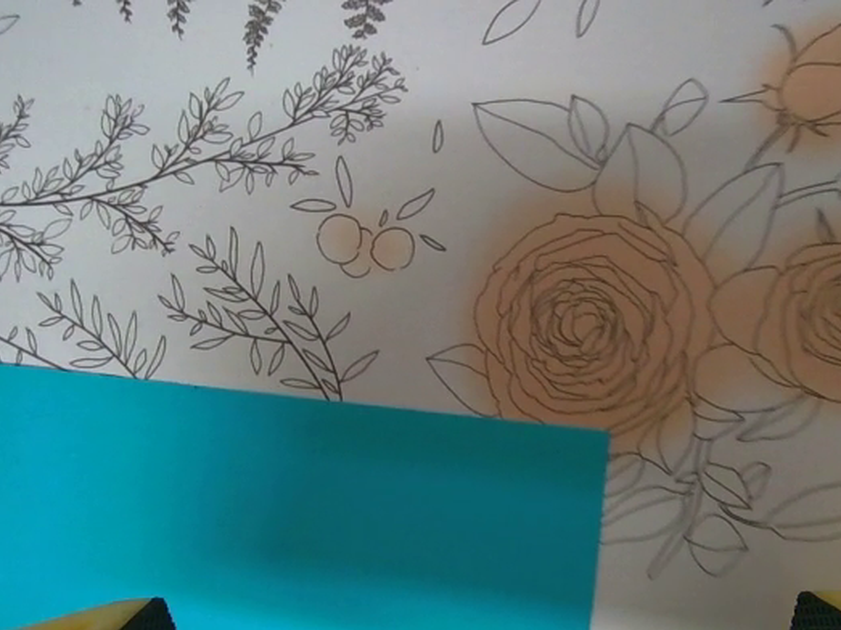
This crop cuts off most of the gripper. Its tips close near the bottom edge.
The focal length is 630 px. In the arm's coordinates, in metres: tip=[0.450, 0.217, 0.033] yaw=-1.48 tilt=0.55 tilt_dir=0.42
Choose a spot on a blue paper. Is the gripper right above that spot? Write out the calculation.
Blue paper: pixel (373, 571)
Where the gripper would land: (501, 597)
Gap right in the picture ≈ -0.024 m
Gap up in the picture ≈ 0.003 m
Picture right, in the arm's axes = (cos(yaw), sin(yaw)) = (cos(-1.48), sin(-1.48)) = (0.091, -0.996)
Picture up, in the arm's axes = (-sin(yaw), cos(yaw)) = (0.996, 0.091)
Move = gap right × picture right + gap up × picture up = -0.024 × (0.091, -0.996) + 0.003 × (0.996, 0.091) = (0.001, 0.024) m
New position = tip + move = (0.450, 0.217) + (0.001, 0.024) = (0.451, 0.241) m
Distance to move = √(0.001² + 0.024²) = 0.024 m
Lined up (within 0.02 m)? 0.024 ≥ 0.02, so no
